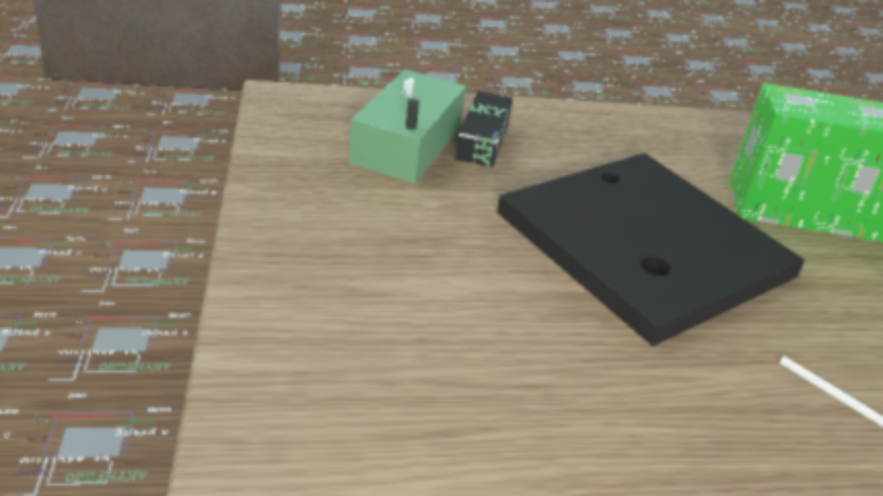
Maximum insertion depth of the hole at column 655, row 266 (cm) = 1.0
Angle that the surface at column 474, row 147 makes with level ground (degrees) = 90
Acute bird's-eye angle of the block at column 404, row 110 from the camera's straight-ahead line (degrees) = 16
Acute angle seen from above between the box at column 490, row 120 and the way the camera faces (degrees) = 8
